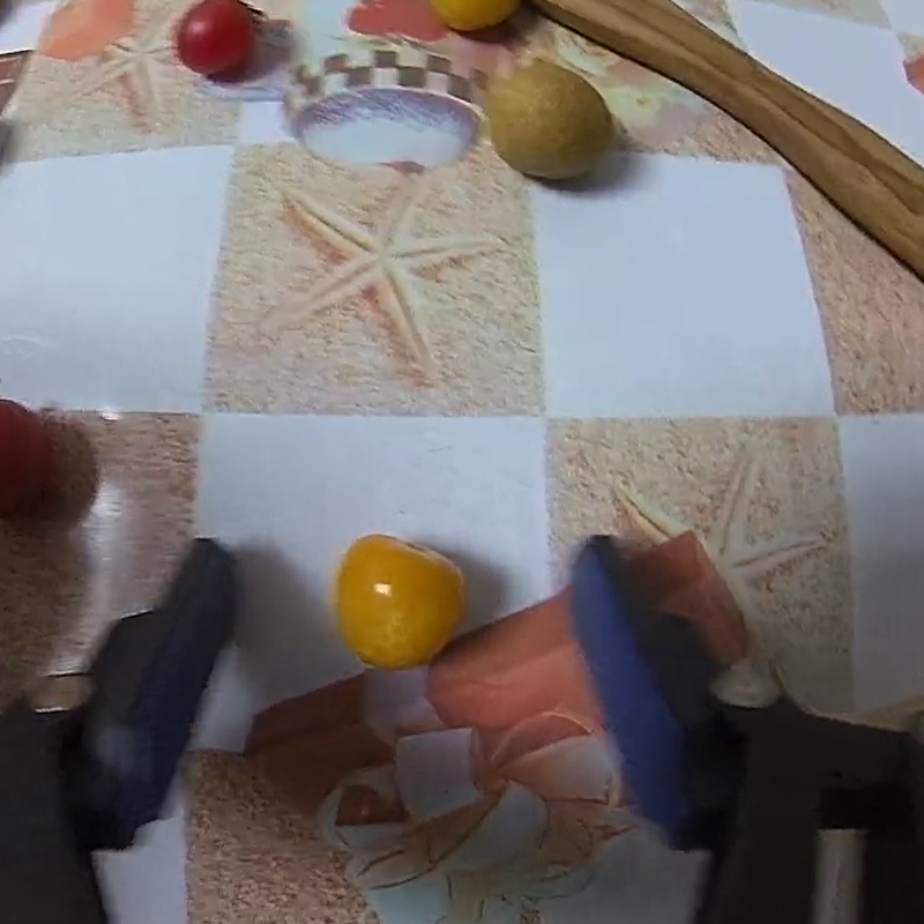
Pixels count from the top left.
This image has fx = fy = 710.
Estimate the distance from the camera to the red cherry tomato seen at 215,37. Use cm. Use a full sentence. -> The red cherry tomato seen at 215,37 lies at roughly 15.0 cm from the camera.
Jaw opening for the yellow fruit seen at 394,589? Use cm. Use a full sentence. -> The width across the yellow fruit seen at 394,589 works out to 2.0 cm.
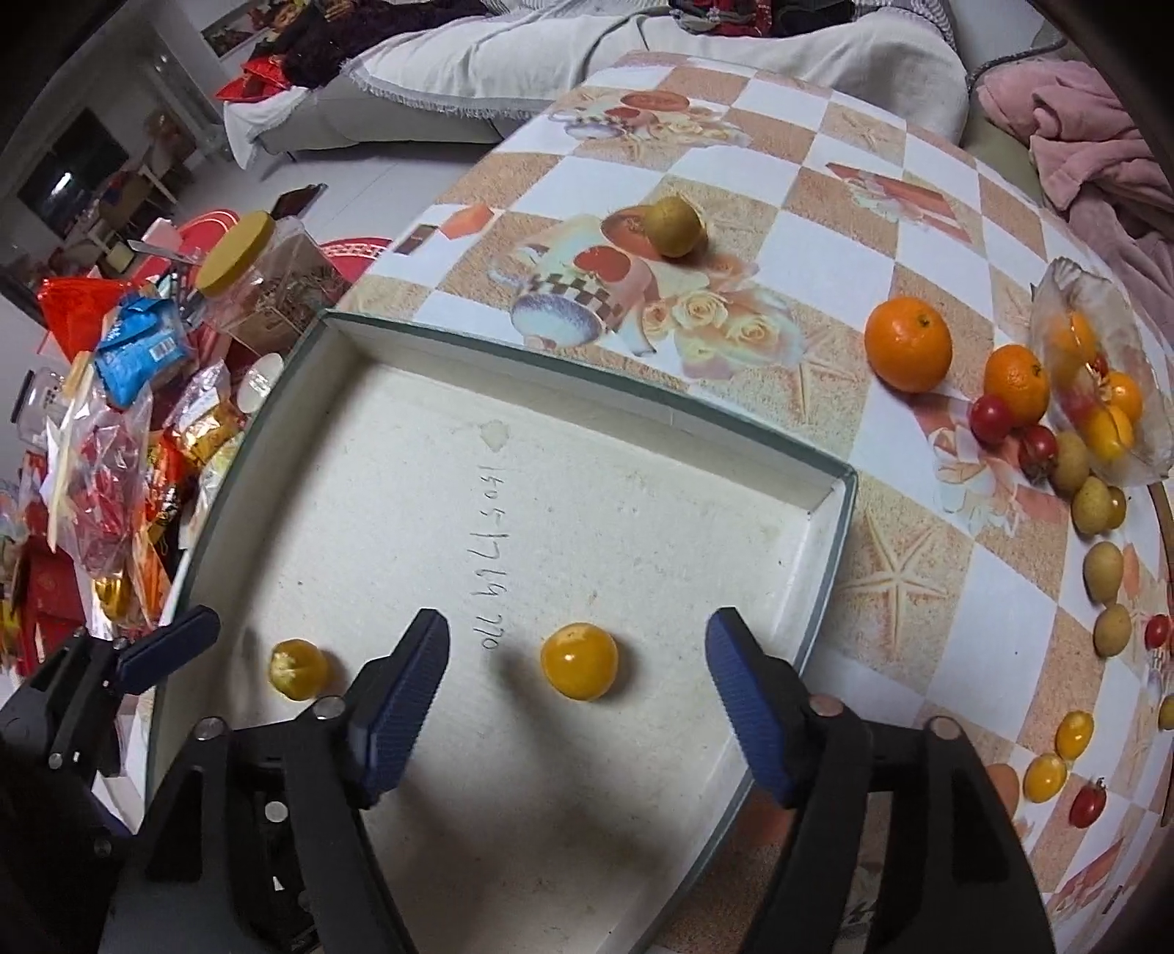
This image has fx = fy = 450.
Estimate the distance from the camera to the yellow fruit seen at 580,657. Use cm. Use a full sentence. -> The yellow fruit seen at 580,657 lies at roughly 11.7 cm from the camera.
